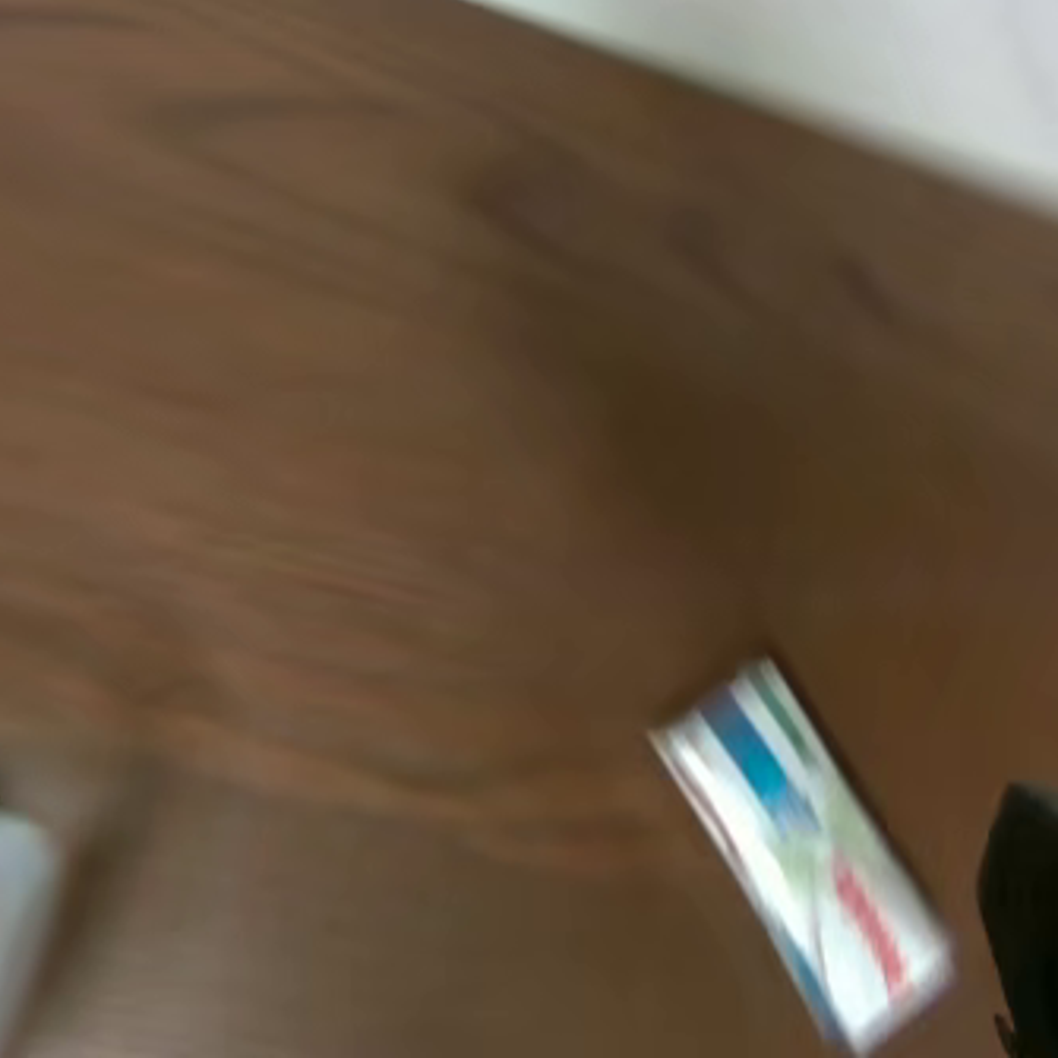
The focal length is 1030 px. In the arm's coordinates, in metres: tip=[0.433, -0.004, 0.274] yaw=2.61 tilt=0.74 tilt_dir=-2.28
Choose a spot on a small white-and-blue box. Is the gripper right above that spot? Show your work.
Small white-and-blue box: at (800, 851)
Going straight down, the gripper lands at: (351, 812)
Gap right in the picture ~ 0.167 m
Gap up in the picture ~ -0.013 m
Picture right, in the arm's axes = (cos(yaw), sin(yaw)) = (cos(2.61), sin(2.61)) = (-0.862, 0.507)
Picture up, in the arm's axes = (-sin(yaw), cos(yaw)) = (-0.507, -0.862)
Move = gap right * picture right + gap up * picture up = 0.167 * (-0.862, 0.507) + (-0.013) * (-0.507, -0.862) = (-0.137, 0.096) m
Target = tip + move = (0.433, -0.004) + (-0.137, 0.096) = (0.296, 0.092) m
Distance to move = sqrt((-0.137)**2 + 0.096**2) = 0.167 m
Lined up (within 0.02 m)? 0.167 >= 0.02, so no
